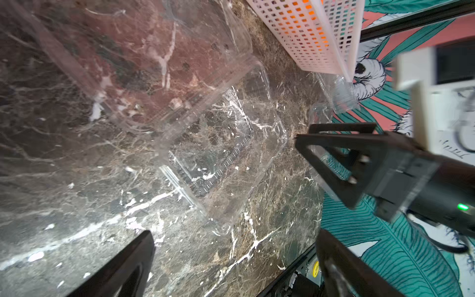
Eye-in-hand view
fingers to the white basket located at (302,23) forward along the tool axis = 9.2 in.
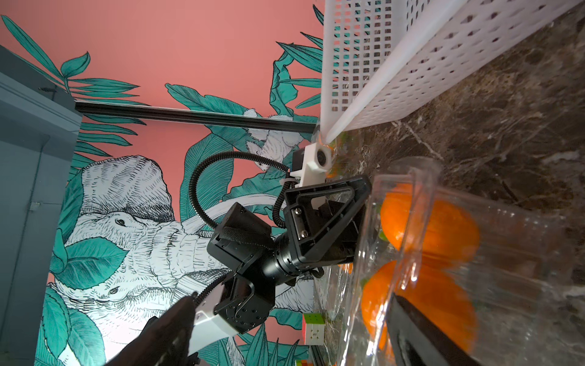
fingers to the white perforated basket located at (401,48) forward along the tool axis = 2.6 in.
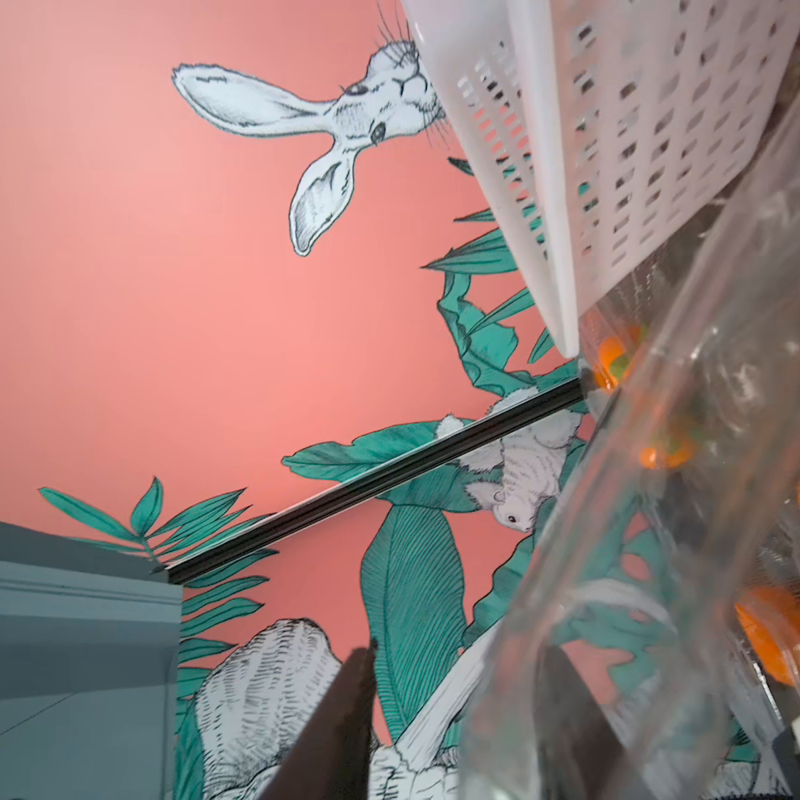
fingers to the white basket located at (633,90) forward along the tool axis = 2.8 in.
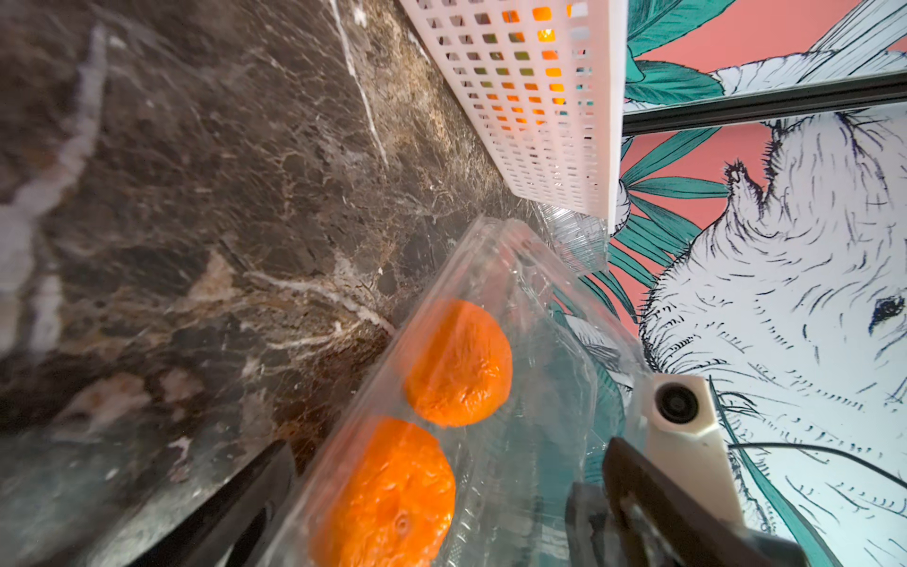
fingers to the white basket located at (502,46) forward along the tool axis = 4.9 in.
